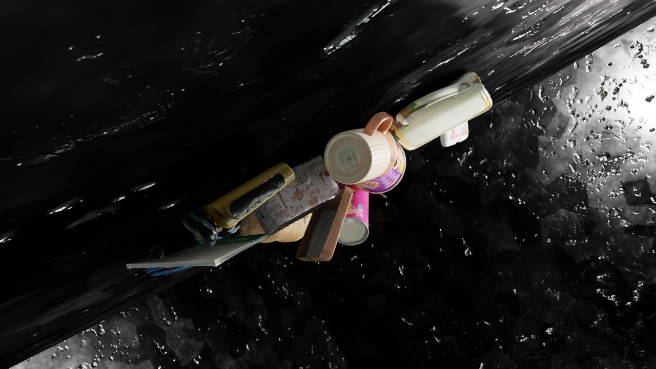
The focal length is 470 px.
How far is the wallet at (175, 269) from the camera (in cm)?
96.3
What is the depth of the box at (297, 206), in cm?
85.4
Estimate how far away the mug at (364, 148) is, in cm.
71.8
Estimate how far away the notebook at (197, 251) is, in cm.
84.9
